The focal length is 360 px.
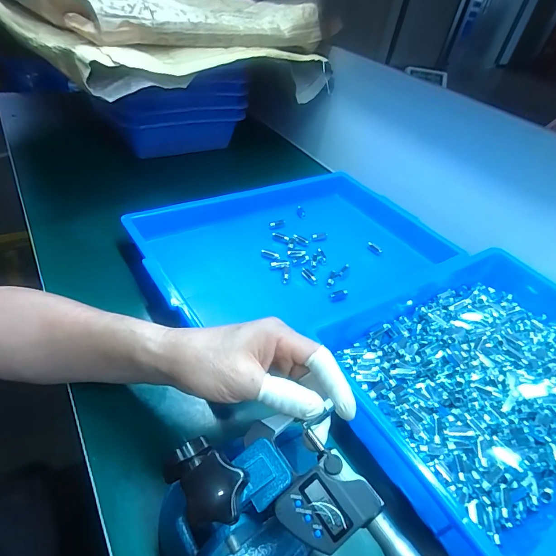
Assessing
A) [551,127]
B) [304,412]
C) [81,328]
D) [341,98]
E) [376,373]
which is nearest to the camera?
[304,412]

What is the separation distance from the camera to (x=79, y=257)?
0.53 metres

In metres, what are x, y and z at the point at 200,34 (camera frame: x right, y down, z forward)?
(-0.108, -0.342, 0.510)

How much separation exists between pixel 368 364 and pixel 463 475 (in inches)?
5.17

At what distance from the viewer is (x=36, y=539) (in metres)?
0.38

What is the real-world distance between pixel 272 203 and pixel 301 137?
10.28 inches

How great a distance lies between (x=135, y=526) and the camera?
278 mm

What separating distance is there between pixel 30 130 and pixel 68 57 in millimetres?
453

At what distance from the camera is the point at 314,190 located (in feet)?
2.21

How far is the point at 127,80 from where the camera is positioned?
454mm

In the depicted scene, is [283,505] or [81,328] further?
[81,328]

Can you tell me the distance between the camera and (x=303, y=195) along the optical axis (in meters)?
0.66

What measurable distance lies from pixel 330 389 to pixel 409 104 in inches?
20.79

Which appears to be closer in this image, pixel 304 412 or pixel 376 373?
pixel 304 412

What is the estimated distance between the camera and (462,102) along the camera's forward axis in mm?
532

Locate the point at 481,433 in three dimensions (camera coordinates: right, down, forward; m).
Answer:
(0.192, 0.146, 0.343)

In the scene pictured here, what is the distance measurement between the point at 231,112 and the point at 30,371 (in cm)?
60.0

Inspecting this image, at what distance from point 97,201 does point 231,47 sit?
12.58 inches

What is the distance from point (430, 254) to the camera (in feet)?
1.98

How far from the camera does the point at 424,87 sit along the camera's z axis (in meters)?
0.56

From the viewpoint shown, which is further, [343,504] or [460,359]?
[460,359]

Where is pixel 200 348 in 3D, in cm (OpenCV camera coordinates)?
(-5.7, 5.2, 26.8)

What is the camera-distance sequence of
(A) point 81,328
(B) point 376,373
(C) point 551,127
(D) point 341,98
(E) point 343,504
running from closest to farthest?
(E) point 343,504
(A) point 81,328
(B) point 376,373
(C) point 551,127
(D) point 341,98
